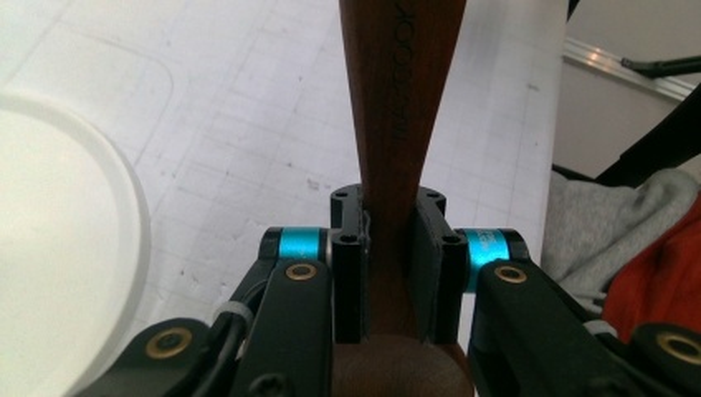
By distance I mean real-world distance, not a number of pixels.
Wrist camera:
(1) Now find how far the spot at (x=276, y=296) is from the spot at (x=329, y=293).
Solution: ~9 mm
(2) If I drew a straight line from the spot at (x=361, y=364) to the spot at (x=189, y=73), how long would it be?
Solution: ~237 mm
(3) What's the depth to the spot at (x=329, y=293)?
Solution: ~62 mm
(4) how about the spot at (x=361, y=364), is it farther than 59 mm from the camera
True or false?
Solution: true
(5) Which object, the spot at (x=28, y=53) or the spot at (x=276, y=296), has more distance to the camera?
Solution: the spot at (x=28, y=53)
